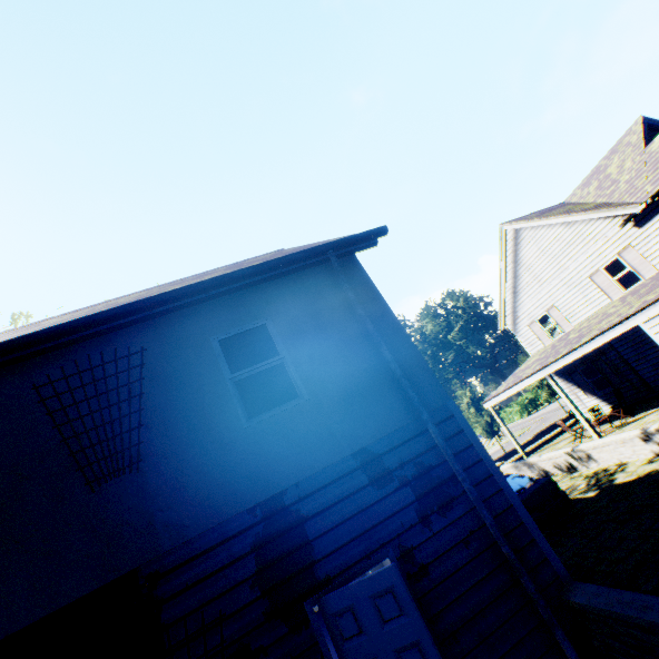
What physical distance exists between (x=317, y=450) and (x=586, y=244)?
18.5 m

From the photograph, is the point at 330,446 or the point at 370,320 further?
the point at 370,320

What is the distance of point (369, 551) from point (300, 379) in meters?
2.49

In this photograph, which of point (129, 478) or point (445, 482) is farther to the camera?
point (445, 482)

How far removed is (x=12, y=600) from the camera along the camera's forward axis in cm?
399

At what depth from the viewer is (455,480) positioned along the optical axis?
17.2 ft

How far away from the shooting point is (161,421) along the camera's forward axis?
5.07 meters

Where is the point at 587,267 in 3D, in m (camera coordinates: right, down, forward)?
(12.77, -3.08, 17.75)

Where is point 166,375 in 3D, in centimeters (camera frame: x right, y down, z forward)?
(-247, 70, 538)

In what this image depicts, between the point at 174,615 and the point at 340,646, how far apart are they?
1919 millimetres

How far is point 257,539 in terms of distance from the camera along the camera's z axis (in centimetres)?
456

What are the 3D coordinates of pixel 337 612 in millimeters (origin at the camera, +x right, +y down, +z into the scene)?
(90, 3299, 4250)

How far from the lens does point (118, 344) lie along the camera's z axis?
5.51m

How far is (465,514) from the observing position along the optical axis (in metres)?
5.03

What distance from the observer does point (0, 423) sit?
4.78m

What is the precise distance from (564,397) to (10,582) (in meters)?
18.2

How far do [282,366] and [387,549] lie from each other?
10.6 meters

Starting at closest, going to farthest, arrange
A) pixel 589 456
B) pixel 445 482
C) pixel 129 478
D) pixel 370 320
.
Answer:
pixel 129 478
pixel 445 482
pixel 370 320
pixel 589 456

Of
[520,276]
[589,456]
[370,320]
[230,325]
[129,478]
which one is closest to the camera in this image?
[129,478]

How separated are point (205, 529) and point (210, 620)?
3.02 ft

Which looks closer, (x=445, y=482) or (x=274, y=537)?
(x=274, y=537)

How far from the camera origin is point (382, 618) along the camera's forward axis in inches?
160

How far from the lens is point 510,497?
5.20 meters
